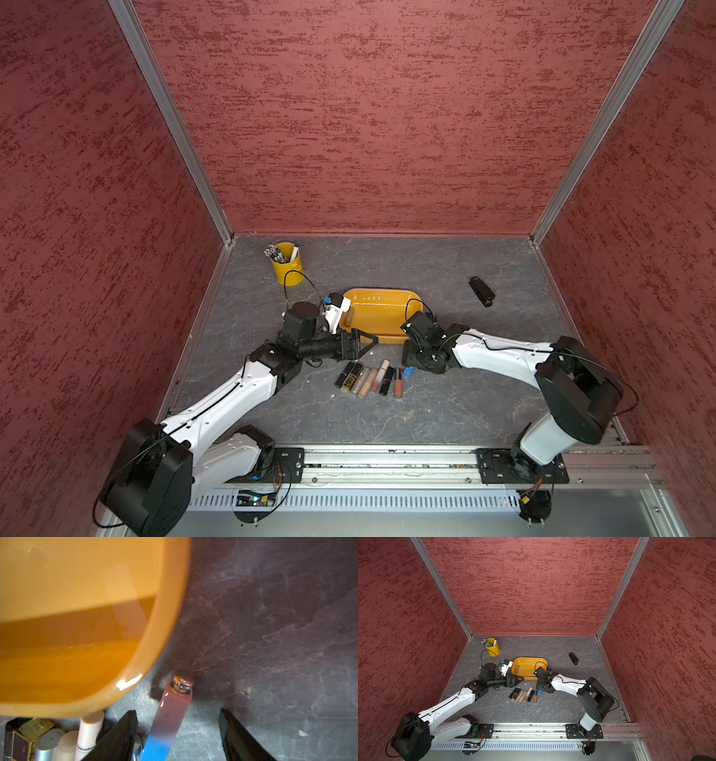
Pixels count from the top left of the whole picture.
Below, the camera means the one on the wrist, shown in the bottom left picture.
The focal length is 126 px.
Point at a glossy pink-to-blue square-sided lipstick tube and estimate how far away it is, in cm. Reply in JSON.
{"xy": [170, 717], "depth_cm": 9.0}
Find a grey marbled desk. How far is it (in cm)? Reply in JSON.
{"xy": [271, 711], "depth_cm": 9.5}
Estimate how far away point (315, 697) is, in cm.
8.7
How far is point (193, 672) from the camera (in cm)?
10.2
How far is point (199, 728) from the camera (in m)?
0.11
